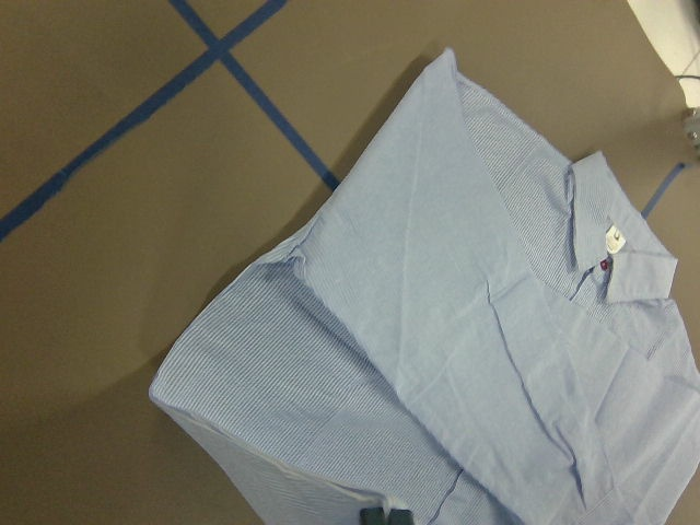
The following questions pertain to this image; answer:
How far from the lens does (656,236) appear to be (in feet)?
1.879

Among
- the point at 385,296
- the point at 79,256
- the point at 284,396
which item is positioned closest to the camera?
the point at 79,256

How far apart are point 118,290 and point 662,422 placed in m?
0.581

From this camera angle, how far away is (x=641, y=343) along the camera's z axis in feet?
1.836

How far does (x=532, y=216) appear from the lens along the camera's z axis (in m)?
0.492

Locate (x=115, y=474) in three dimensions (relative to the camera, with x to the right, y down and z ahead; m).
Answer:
(-0.155, 0.138, 0.335)

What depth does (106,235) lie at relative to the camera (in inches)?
13.17

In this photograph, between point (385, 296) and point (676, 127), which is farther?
point (676, 127)

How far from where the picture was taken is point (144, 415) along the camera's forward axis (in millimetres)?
343

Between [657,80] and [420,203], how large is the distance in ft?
1.173

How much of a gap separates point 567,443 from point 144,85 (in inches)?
19.05

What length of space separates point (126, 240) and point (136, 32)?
14.1 cm

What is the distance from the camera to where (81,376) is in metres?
0.327

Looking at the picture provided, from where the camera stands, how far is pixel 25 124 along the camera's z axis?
0.316 metres

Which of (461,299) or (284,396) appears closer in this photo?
(284,396)

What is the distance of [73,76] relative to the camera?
327mm

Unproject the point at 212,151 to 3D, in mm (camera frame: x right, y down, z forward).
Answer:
(-99, -82, 365)

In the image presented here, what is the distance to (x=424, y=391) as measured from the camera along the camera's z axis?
0.434 meters

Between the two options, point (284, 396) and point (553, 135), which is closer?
point (284, 396)

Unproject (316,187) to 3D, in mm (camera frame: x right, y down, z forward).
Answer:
(-27, -61, 398)

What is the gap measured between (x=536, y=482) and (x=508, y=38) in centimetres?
42.1

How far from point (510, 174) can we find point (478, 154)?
41 mm

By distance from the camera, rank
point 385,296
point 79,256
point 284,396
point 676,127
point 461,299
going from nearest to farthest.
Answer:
point 79,256
point 284,396
point 385,296
point 461,299
point 676,127
